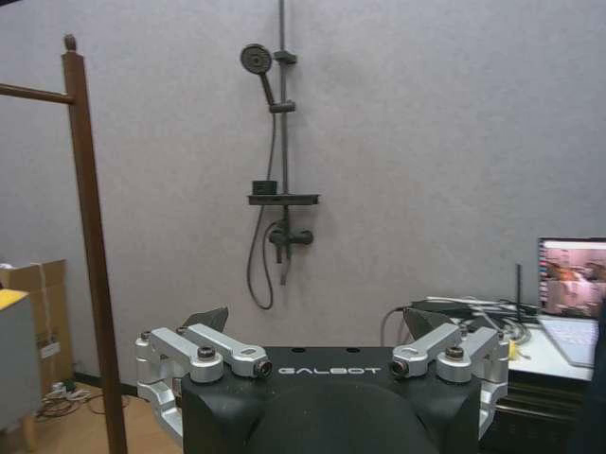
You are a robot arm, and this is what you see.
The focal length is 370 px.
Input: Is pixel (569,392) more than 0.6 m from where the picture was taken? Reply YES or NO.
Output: YES
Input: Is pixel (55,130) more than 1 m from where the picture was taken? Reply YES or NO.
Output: YES
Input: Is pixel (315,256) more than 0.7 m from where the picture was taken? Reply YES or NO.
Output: YES
